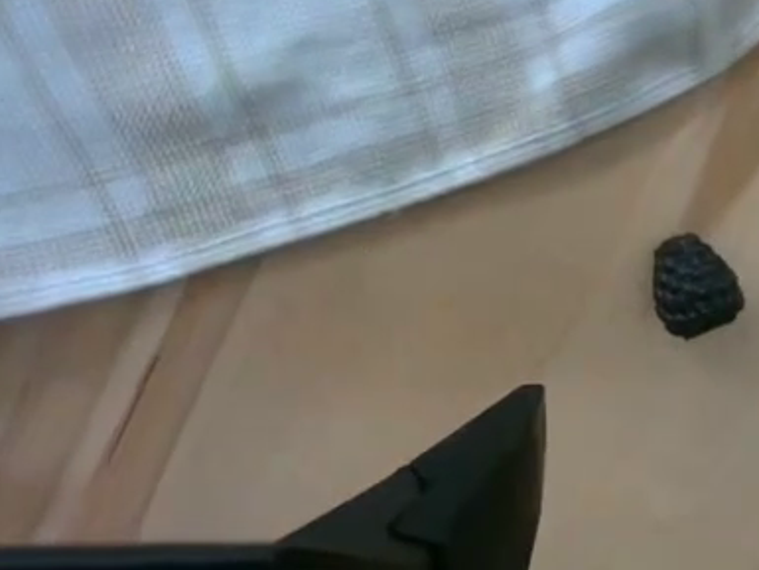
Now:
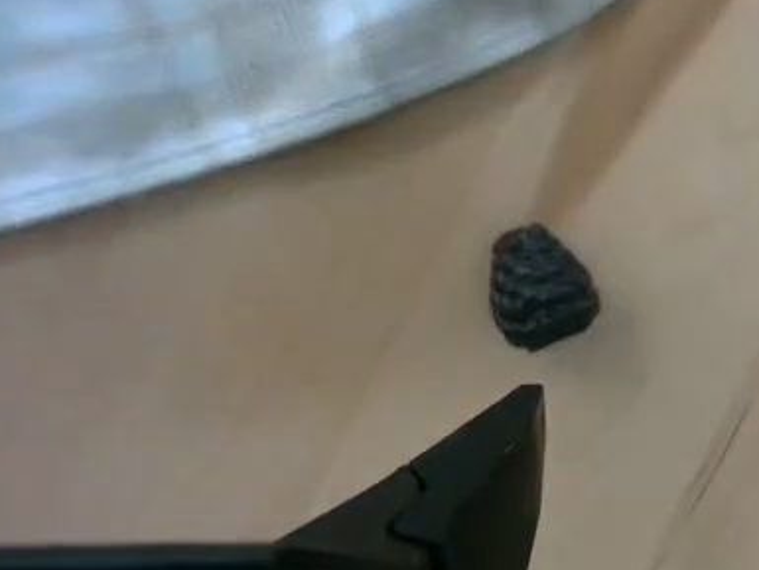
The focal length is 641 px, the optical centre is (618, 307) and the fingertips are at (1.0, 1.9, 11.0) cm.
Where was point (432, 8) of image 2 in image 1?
[614, 63]
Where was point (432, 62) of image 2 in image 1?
[612, 104]
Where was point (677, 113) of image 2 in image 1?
out of view
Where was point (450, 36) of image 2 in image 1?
[626, 84]
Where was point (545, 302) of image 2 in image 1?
[703, 296]
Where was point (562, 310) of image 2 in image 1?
[717, 303]
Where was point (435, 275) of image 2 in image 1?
[608, 275]
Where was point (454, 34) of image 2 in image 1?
[629, 82]
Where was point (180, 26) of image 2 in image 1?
[431, 83]
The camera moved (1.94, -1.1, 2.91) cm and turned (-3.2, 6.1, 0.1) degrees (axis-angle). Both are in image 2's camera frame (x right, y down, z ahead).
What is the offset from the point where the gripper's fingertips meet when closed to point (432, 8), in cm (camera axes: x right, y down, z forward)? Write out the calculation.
In image 1: (614, 63)
Lens distortion: small
Without the rotation = (614, 63) rotated by (3.2, -6.1, -0.1) degrees = (544, 19)
Disparity in x = 544 - 432 = 112 px
Pixels from centre = 544 - 618 = -74 px
Depth = (focal length * move right - pixels from centre * move ahead) / disparity = (641 * 1.94 - (-74) * 2.91) / 112 = (1243.54 - (-215.34)) / 112 = 1458.88 / 112 = 13.0 cm
Right of the camera = (x - centre x) * depth / focal length = (432 - 618) * 13.0 / 641 = -3.8 cm
Down from the camera = (y - centre y) * depth / focal length = (8 - 307) * 13.0 / 641 = -6.1 cm
Offset = (right, down, depth) - fingertips = (-3.8, -6.1, 13.0) - (1.0, 1.9, 11.0) = (-4.8, -8.0, 2.0) cm
Would the fingertips close on that exact spot? no
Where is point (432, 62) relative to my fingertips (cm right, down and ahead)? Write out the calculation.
In image 1: (612, 104)
Lens distortion: small
Without the rotation = (612, 104) rotated by (3.2, -6.1, -0.1) degrees = (542, 62)
Disparity in x = 542 - 432 = 110 px
Pixels from centre = 542 - 618 = -76 px
Depth = (focal length * move right - pixels from centre * move ahead) / disparity = (641 * 1.94 - (-76) * 2.91) / 110 = (1243.54 - (-221.16)) / 110 = 1464.7 / 110 = 13.3 cm
Right of the camera = (x - centre x) * depth / focal length = (432 - 618) * 13.3 / 641 = -3.9 cm
Down from the camera = (y - centre y) * depth / focal length = (62 - 307) * 13.3 / 641 = -5.1 cm
Offset = (right, down, depth) - fingertips = (-3.9, -5.1, 13.3) - (1.0, 1.9, 11.0) = (-4.9, -7.0, 2.3) cm
Would the fingertips close on that exact spot? no
